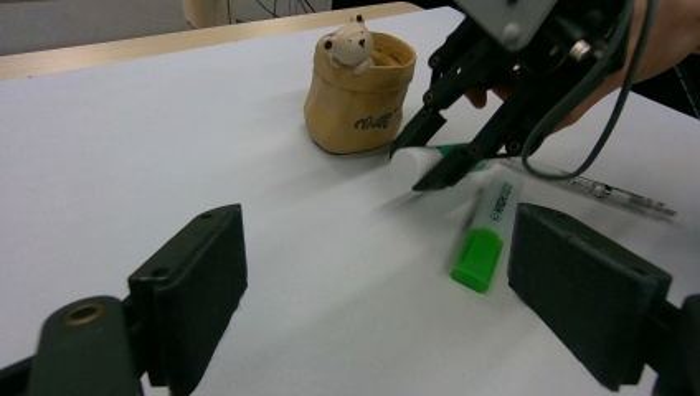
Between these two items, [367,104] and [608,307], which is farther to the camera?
[367,104]

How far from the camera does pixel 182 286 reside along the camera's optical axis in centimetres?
6.4

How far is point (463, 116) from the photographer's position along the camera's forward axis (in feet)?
1.226

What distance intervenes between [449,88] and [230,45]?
0.301 m

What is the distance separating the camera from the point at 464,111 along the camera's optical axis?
0.381 m

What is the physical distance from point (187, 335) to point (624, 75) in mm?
234

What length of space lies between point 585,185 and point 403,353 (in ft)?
0.735

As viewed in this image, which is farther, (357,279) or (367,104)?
(367,104)

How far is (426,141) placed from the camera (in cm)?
24.7

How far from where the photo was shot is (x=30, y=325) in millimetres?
178

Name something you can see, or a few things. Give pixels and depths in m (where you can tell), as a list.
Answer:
- clear pen (610, 193)
- tan pouch (359, 99): 0.266 m
- green highlighter (486, 236): 0.241 m

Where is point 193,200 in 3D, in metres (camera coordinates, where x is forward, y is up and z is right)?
(0.248, -0.001, -0.108)

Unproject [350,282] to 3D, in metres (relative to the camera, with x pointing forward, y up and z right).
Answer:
(0.219, -0.052, 0.000)

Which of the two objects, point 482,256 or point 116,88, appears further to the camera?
point 116,88

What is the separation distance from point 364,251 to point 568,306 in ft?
0.539

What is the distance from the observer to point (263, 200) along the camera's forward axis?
0.841ft

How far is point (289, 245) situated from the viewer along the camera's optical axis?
0.232 meters

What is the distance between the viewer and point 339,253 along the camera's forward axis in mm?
233
